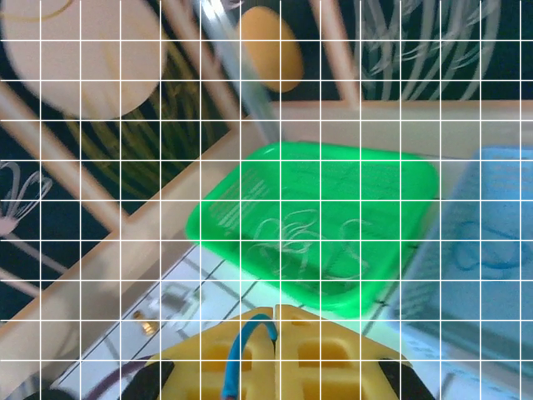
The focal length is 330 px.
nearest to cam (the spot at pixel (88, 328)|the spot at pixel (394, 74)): The spot at pixel (394, 74).
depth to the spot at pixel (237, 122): 79.2 centimeters.
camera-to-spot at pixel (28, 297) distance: 58.3 centimeters.
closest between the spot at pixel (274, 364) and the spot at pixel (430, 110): The spot at pixel (274, 364).
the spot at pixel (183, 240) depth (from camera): 76.7 centimeters.
